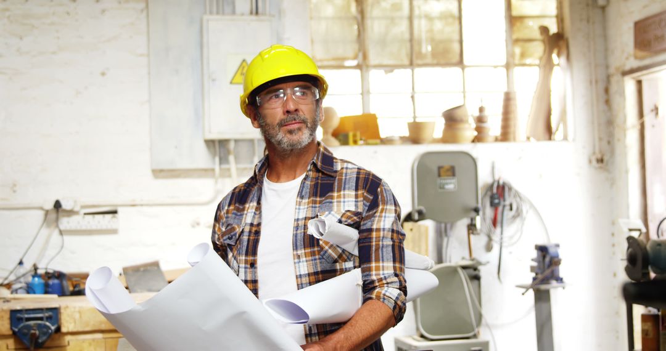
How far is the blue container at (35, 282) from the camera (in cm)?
357.2
